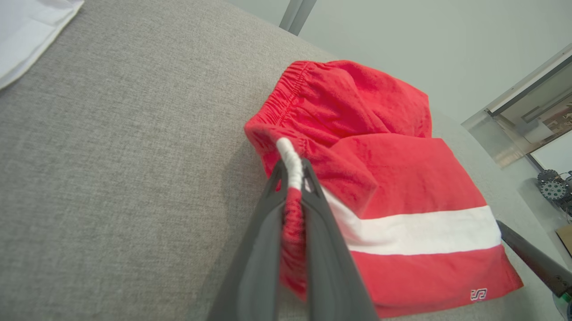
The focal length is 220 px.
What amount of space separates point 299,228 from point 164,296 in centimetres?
7.5

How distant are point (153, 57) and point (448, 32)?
907 mm

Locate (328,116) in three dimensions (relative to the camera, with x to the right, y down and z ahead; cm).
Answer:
(3.3, -2.8, 16.9)

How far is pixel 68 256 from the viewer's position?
88 millimetres

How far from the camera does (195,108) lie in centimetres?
15.7

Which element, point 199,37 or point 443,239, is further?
point 199,37

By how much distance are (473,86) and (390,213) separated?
1068 millimetres

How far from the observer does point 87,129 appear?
4.57 inches

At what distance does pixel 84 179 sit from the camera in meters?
0.104

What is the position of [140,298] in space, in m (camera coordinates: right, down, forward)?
(-0.064, 0.065, 0.093)

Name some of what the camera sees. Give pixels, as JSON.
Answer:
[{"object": "bunched waistband", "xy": [292, 156]}]

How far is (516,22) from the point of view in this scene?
0.693m

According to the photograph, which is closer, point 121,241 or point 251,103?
point 121,241

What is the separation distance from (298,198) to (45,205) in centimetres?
11.4

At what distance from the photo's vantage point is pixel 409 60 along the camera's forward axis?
78.0 cm

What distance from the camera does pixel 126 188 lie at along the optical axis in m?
0.110

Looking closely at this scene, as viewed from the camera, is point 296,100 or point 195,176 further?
point 296,100

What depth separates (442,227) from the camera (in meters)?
0.175
